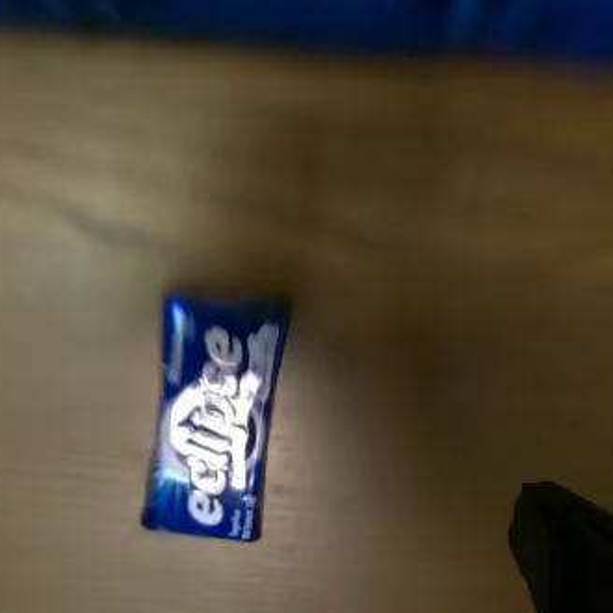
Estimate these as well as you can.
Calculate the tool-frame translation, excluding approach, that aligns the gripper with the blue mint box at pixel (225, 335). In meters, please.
left by 0.005, down by 0.024
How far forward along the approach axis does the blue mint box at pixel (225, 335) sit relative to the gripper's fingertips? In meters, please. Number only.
0.083
